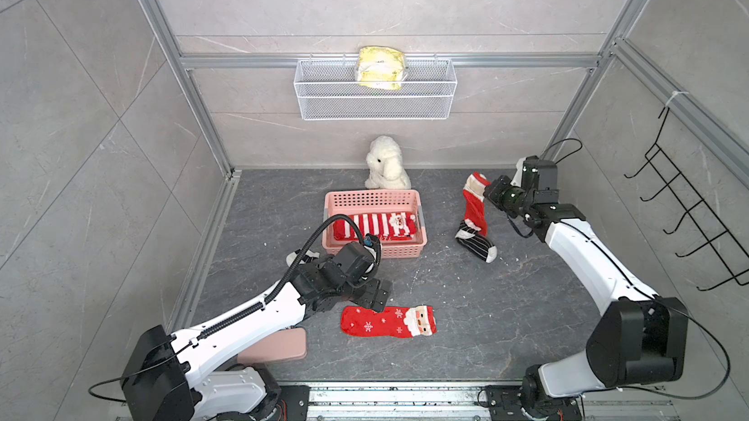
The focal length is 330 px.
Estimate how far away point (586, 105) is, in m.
1.033
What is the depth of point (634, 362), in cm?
44.1
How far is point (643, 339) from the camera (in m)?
0.430
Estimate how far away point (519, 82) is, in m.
1.003
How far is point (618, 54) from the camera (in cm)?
86.6
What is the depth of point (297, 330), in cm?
83.9
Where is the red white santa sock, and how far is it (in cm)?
(382, 225), 102.2 cm
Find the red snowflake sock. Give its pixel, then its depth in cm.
(401, 323), 85.8 cm
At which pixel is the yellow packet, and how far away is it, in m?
(378, 67), 0.876 m
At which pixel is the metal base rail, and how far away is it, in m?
(651, 420), 0.741 m
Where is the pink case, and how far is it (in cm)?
(288, 344), 84.1 cm
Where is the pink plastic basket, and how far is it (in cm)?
(336, 201), 107.7 cm
